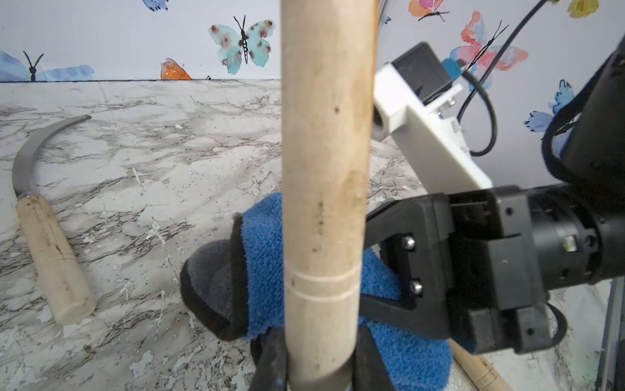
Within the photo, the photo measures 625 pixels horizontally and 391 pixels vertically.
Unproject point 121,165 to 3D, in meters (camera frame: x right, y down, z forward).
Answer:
(-0.236, -0.035, 0.307)

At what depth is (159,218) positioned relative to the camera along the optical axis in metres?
0.272

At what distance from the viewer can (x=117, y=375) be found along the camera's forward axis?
180 millimetres

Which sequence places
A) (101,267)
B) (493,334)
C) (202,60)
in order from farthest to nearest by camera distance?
1. (202,60)
2. (101,267)
3. (493,334)

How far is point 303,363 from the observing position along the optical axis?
0.226 ft

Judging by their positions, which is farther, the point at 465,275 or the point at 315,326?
the point at 465,275

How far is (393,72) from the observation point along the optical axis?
142 mm

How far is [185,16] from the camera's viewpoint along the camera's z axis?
0.465 m

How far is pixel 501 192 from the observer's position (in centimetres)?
10.4

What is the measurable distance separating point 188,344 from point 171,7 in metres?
0.515

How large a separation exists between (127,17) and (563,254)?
0.607 meters

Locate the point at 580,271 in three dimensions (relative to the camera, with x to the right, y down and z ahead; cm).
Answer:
(12.5, 3.3, 11.8)

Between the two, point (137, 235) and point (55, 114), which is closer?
point (137, 235)

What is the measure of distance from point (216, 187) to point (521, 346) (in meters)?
0.313

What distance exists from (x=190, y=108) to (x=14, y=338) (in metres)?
0.344

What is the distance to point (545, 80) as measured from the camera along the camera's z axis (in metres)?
0.484

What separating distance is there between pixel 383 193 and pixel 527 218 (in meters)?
0.314

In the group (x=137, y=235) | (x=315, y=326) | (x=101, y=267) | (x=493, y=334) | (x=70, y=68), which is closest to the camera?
(x=315, y=326)

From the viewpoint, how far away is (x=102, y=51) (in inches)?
16.77

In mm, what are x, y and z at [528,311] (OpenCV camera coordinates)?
(86, 43, 100)

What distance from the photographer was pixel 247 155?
384 mm

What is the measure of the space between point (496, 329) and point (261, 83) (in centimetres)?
57.8

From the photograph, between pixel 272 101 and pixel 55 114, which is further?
pixel 272 101
